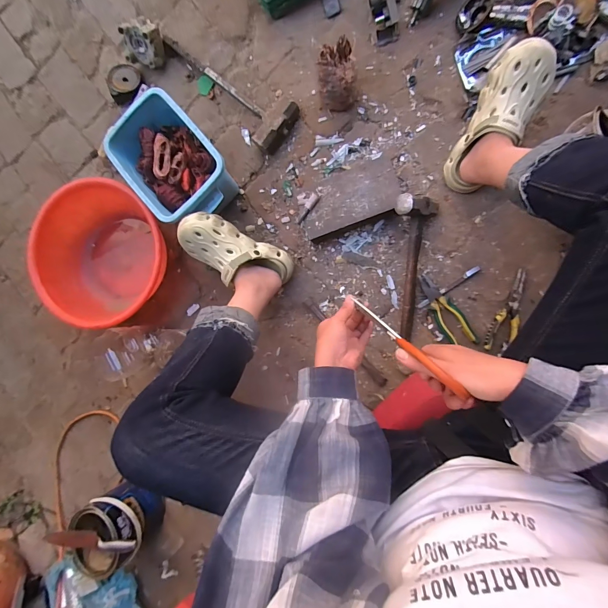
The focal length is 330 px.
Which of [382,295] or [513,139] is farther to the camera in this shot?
[382,295]

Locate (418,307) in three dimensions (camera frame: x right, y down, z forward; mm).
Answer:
(266, 9, 756)

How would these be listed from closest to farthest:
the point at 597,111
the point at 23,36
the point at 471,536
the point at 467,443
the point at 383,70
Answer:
1. the point at 471,536
2. the point at 467,443
3. the point at 597,111
4. the point at 383,70
5. the point at 23,36

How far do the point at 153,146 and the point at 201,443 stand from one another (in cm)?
65.1

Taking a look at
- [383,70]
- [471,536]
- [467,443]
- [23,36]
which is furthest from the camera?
[23,36]

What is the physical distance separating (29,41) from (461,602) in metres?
1.470

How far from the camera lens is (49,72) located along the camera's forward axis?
925 millimetres

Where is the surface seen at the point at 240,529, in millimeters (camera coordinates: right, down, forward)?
(-74, 260, 376)

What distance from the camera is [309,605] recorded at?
277 millimetres

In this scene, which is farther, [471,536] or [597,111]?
[597,111]

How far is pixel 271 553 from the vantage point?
0.371 m

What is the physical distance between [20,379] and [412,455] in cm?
113.3

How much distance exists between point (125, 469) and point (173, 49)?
3.153 feet

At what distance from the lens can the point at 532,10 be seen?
64.4cm

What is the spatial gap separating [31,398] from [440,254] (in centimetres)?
120.7

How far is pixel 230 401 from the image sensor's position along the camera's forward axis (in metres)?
0.469

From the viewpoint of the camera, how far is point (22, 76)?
936 mm

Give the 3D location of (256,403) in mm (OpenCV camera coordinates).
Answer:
(-118, 249, 818)

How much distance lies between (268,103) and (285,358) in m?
0.630

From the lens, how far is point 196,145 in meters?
0.736

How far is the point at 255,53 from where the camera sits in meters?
0.807

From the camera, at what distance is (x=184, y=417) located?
430mm

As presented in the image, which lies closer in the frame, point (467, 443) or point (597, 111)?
point (467, 443)
